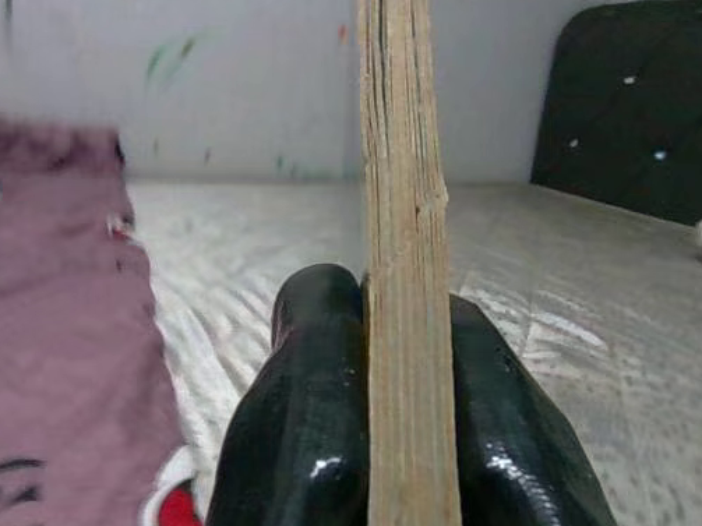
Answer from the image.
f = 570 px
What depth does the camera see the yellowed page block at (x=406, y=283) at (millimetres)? about 65 millimetres
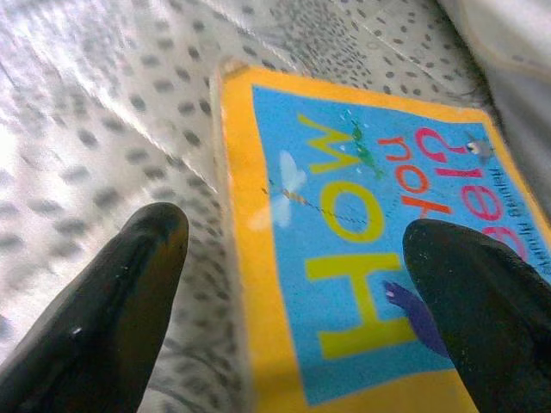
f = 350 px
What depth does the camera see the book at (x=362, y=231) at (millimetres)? about 138 millimetres
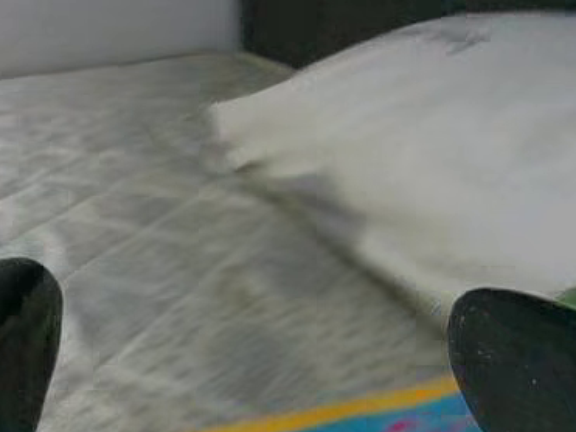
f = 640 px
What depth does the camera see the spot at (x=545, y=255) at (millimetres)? about 320 millimetres
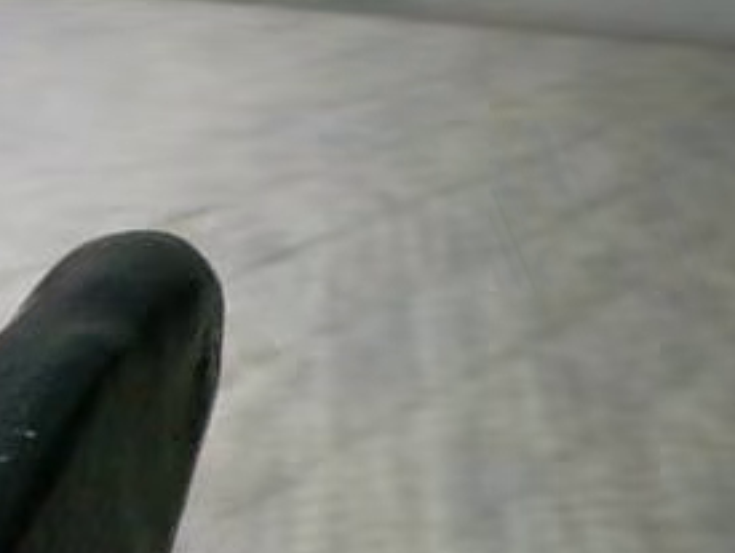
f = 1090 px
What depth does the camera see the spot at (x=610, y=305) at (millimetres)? about 807 millimetres
